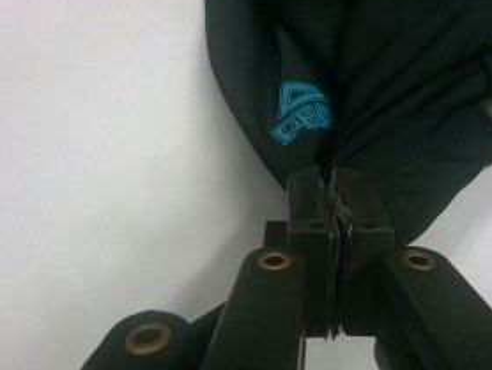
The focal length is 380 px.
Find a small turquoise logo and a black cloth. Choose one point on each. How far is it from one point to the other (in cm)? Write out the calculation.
Small turquoise logo: at (305, 112), depth ≈ 13.9 cm
Black cloth: at (361, 61), depth ≈ 15.6 cm
Gap in the image plane ≈ 3.4 cm
Depth gap = 15.6 − 13.9 = 1.7 cm
Straight-line distance = √(gap in the image plane² + depth gap²) = √(3.4² + 1.7²) = 3.8 cm
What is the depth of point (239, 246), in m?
0.142
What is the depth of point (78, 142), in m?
0.163
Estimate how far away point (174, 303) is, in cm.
13.2
